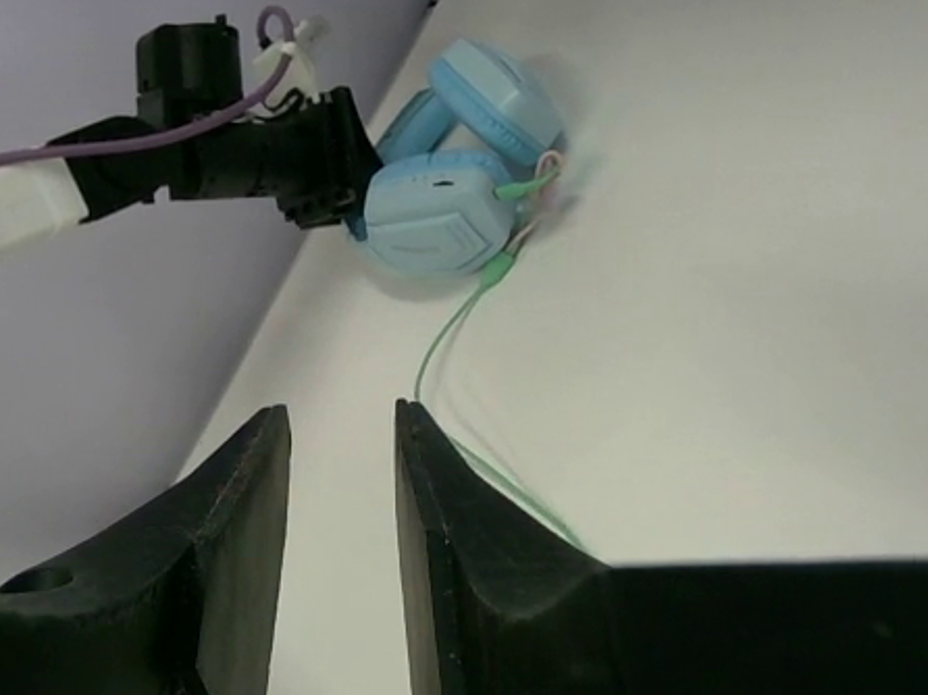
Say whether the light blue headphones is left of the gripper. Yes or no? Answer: no
